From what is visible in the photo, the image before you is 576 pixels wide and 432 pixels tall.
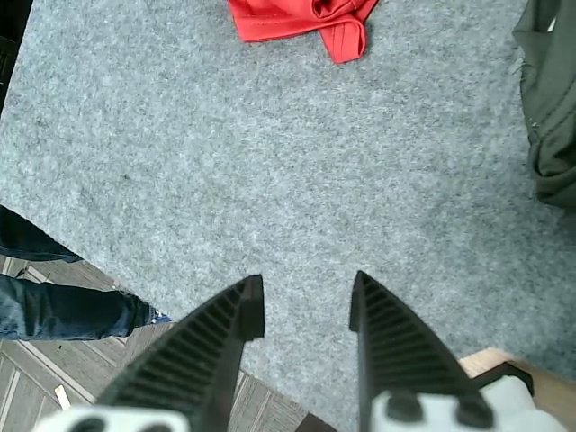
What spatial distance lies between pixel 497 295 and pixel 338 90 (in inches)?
5.79

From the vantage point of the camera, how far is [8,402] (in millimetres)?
1432

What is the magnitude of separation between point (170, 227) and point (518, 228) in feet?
0.74

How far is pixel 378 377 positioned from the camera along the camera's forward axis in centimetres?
8.5

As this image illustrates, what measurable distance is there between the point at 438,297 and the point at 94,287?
1235 millimetres

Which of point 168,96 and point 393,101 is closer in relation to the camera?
point 393,101

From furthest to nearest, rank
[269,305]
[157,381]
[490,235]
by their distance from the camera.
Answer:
[269,305] → [490,235] → [157,381]

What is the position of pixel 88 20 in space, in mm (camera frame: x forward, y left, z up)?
(333, 161, 161)

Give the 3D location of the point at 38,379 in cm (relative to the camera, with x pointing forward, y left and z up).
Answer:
(137.0, 83.7, -54.8)

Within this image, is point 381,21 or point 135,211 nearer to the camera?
point 381,21

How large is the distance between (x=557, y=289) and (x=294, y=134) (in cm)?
16.8

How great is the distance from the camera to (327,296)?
10.00 inches

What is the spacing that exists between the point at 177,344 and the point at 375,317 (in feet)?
0.17

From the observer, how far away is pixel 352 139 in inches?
9.72

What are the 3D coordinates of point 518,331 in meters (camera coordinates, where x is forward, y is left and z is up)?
(0.210, -0.120, -0.059)

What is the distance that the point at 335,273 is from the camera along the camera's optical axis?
0.25 metres

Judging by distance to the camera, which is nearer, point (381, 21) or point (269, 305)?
point (381, 21)

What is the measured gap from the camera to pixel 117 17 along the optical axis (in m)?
0.32

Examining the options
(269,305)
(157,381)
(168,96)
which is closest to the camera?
(157,381)

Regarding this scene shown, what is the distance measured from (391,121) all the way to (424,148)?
0.081 ft

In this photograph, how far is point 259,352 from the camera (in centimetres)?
27.1

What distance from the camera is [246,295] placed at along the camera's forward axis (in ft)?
0.40

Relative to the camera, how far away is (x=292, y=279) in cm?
26.3
